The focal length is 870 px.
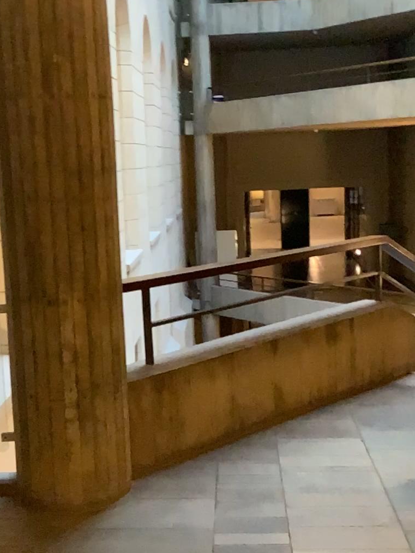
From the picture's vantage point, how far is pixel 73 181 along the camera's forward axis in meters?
3.64

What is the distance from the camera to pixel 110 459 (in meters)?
3.88

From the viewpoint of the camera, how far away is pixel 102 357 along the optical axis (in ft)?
12.4

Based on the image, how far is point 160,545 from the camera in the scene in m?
3.42

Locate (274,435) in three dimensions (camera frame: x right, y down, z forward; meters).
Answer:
(0.36, 0.86, 4.76)

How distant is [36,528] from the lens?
3589mm

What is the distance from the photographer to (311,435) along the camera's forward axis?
185 inches

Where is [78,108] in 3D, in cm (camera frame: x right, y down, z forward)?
(-54, -70, 359)

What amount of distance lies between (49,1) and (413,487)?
2.62 meters

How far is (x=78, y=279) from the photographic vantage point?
3683mm

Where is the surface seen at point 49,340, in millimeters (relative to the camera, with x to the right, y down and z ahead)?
(-677, 275, 3705)

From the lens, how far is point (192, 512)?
3.73m

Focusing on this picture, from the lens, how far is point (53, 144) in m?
3.60
